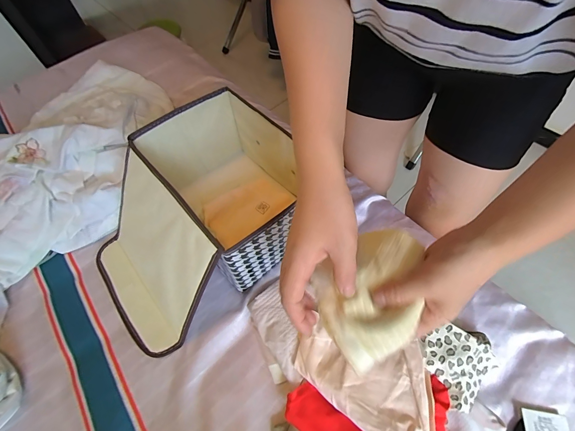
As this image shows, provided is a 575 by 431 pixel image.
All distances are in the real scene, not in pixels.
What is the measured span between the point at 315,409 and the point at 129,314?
0.314 m

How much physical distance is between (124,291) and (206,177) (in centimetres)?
25.2

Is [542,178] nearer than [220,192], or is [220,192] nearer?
[542,178]

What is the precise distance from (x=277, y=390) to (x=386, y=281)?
0.240 metres

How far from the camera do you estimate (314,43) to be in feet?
0.846

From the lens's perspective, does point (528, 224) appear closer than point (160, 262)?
Yes

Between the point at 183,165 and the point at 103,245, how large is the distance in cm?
21.0

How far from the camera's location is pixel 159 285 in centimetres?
43.1

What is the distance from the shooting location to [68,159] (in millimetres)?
525

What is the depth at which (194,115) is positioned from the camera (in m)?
0.486

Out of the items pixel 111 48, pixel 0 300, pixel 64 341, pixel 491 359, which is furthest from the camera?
pixel 111 48

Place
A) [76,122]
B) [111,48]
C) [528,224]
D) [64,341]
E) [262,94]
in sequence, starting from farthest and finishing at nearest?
[262,94], [111,48], [76,122], [64,341], [528,224]

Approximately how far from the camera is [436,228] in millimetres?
554

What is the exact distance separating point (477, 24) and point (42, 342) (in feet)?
2.293

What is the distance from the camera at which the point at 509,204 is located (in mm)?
263

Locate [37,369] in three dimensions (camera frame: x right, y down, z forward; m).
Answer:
(-0.388, 0.239, 0.443)

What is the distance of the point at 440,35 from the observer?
0.254 metres

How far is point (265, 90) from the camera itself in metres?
1.695

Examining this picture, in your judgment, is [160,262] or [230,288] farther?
[230,288]

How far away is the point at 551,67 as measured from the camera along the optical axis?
26.9 cm

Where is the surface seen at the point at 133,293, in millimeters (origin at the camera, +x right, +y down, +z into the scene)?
(-255, 130, 473)

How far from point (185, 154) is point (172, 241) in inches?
7.73

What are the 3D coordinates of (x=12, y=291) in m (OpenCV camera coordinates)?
(-0.485, 0.134, 0.504)
